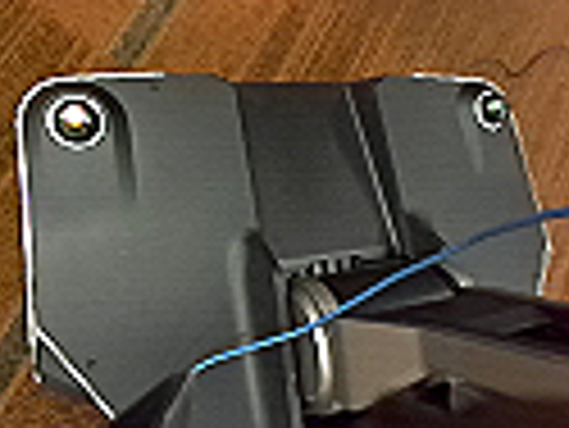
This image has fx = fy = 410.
<question>From where the camera stands, is point <61, 34> or point <43, 161> closer?
A. point <43, 161>
B. point <61, 34></question>
<answer>A</answer>
<question>From where the camera stands, is point <93, 293> or point <402, 179> closer?
A. point <402, 179>
B. point <93, 293></question>
<answer>B</answer>
<question>From where the camera stands, is point <25, 38> or point <38, 225> closer?
A. point <25, 38>
B. point <38, 225></question>
<answer>B</answer>
<question>Camera distance of point <97, 280>?
A. 10.1 centimeters
B. 19.6 centimeters
C. 37.9 centimeters
D. 5.2 centimeters</question>
<answer>C</answer>
<question>Tell me how far it is between point <61, 34> and point <43, 161>.
A. 185.3 centimeters
B. 86.0 centimeters
C. 39.9 centimeters
D. 399.4 centimeters</question>
<answer>C</answer>
